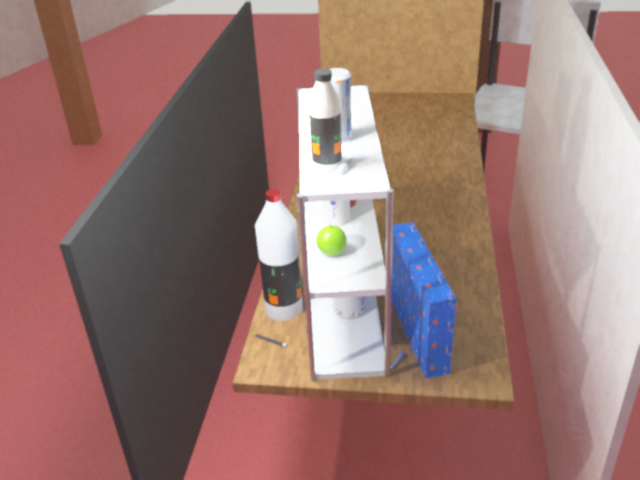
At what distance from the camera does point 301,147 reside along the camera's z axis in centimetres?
132.7

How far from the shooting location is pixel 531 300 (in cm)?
231.9

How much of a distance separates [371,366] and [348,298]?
0.165 meters

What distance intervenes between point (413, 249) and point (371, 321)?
0.671 ft

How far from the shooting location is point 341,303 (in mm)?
1530

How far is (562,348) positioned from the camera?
1.828m

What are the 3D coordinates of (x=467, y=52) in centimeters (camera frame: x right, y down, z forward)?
(53.8, -68.4, 253.5)

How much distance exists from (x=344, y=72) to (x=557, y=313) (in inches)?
39.86

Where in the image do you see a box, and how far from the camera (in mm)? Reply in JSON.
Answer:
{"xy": [422, 301], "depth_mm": 1352}

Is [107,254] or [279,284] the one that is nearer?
[107,254]

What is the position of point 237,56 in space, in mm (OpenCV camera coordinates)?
(-284, -631, 2390)

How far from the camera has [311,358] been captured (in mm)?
1383

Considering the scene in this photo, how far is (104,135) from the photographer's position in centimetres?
390.9

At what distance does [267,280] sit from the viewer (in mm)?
1528

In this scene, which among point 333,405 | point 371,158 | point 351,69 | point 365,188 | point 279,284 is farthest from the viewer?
point 351,69

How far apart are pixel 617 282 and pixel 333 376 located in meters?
0.593

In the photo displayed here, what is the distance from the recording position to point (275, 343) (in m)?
1.514

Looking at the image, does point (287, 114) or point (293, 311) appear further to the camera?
point (287, 114)
